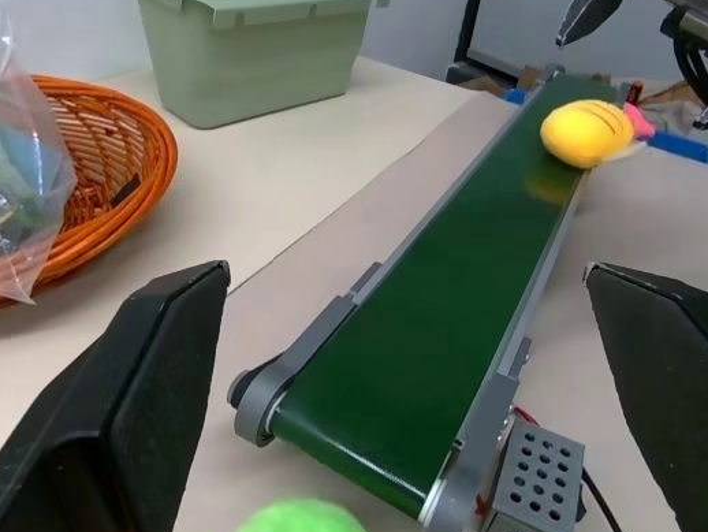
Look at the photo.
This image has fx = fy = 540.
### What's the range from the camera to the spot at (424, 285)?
31.0 cm

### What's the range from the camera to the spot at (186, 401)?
8.0 cm

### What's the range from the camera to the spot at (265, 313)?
37.1 cm

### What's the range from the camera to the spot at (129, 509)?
6.5 cm

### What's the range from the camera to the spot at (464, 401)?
25.7 cm

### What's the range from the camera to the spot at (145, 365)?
6.6 cm

